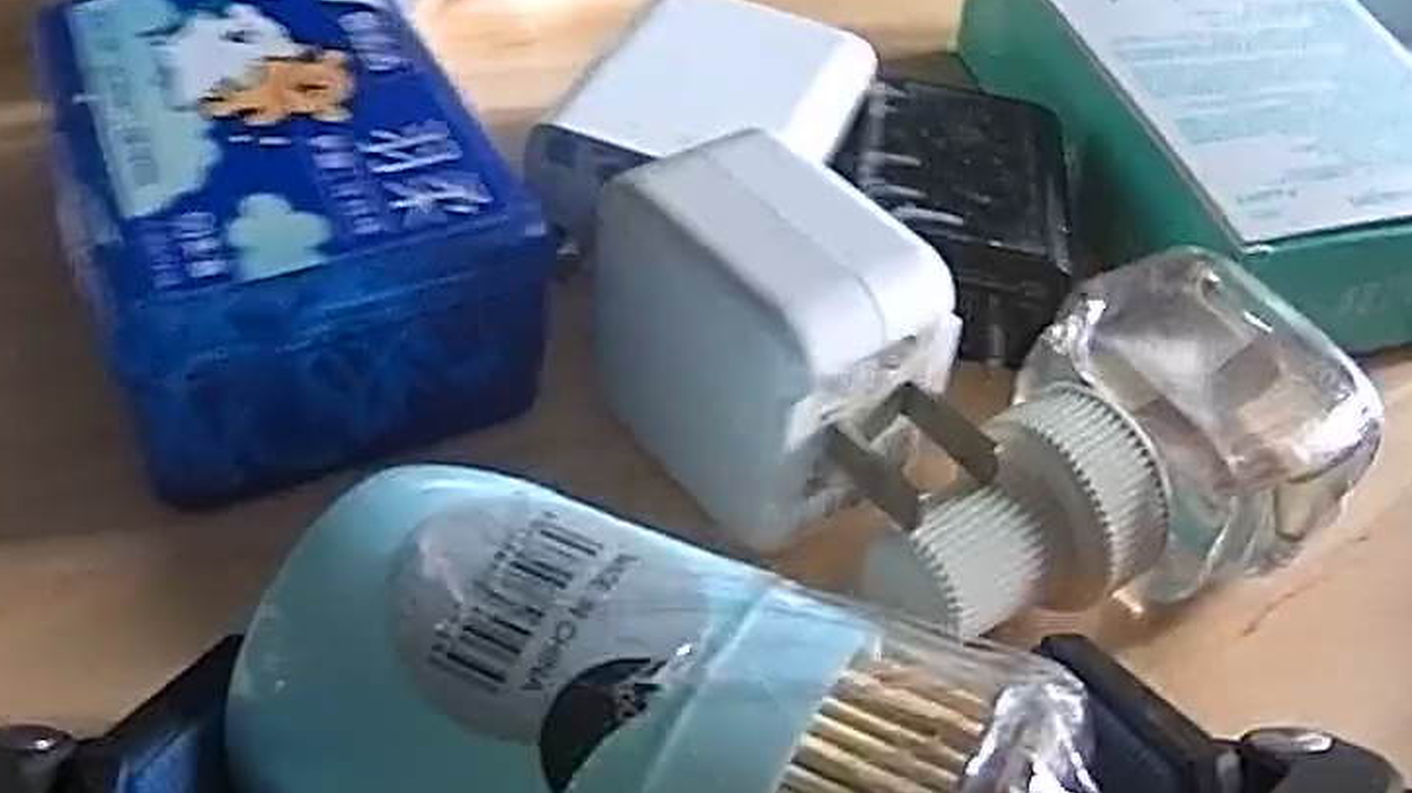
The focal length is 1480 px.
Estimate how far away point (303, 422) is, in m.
0.18
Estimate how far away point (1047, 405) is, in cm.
17.5
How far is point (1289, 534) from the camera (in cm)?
17.8
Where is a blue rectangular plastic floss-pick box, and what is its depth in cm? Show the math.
Location: (301, 243)
Endpoints: (73, 271), (495, 149)
Size in the image = √((495 − 73)² + (271 − 149)²) = 439 px
Real size ≈ 5.8 cm
Depth = focal length × real size ÷ size in the image = 1480 × 5.8 ÷ 439 = 19.6 cm
